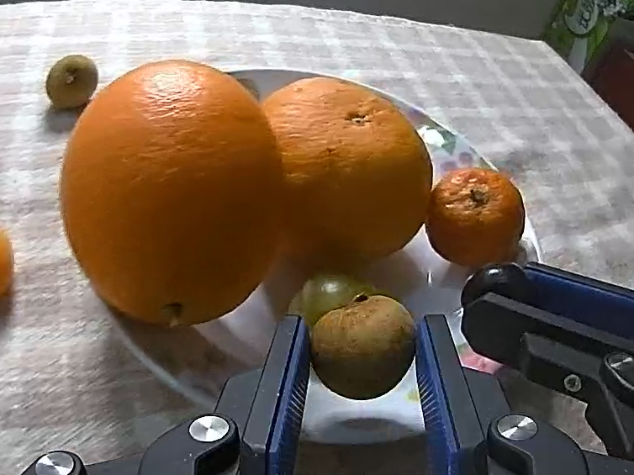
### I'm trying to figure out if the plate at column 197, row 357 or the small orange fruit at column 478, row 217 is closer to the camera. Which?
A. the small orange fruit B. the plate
B.

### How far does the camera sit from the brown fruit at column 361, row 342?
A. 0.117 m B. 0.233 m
A.

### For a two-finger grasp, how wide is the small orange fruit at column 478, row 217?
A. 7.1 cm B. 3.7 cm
B.

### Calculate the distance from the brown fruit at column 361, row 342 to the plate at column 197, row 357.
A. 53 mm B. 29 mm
A.

